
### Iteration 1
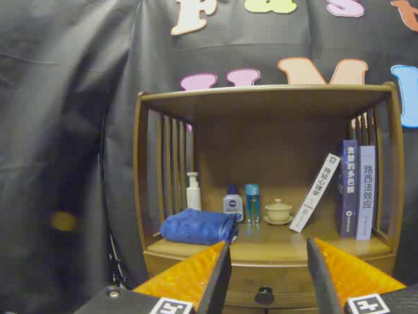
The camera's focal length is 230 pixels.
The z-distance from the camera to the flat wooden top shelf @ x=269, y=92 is 17.6 inches.
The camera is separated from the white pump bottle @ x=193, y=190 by 28.3 inches.

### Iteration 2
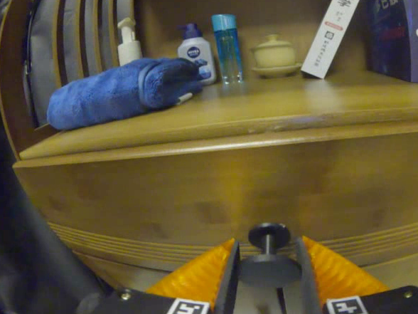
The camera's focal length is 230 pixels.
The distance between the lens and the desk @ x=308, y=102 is 5.6 inches.
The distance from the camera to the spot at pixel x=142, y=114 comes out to 8.8 inches.
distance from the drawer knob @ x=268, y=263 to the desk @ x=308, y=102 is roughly 4.6 inches
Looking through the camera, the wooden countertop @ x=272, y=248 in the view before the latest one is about 18.6 inches away.

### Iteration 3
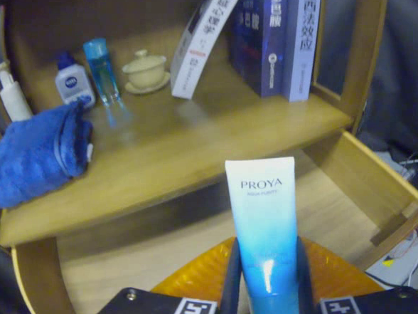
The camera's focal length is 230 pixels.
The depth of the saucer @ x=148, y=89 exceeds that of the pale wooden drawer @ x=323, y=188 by 2.7 inches.
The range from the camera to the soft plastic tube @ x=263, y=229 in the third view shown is 4.9 inches.
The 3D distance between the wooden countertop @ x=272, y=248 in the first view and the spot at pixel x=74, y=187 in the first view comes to 29.0 inches.
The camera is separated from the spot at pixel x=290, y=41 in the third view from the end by 30.1 inches.
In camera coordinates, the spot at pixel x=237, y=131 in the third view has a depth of 11.4 inches.
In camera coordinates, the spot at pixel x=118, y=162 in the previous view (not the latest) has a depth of 5.8 inches.
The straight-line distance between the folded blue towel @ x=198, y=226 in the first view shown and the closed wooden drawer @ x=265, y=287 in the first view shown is 8.5 inches.
